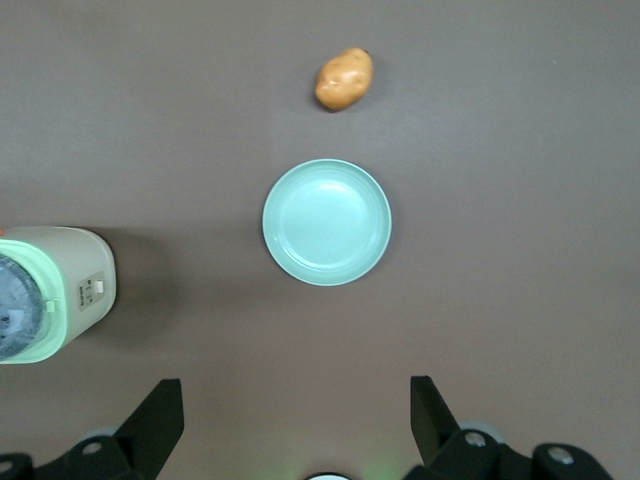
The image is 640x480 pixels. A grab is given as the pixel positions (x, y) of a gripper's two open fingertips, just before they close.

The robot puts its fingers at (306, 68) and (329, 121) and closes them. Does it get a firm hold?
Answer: No

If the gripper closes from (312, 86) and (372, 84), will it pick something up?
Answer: Yes

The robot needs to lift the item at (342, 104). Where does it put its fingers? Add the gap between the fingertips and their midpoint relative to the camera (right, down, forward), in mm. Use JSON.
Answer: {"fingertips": [[329, 55], [359, 108]], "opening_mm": 87, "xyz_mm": [30, -236, 571]}

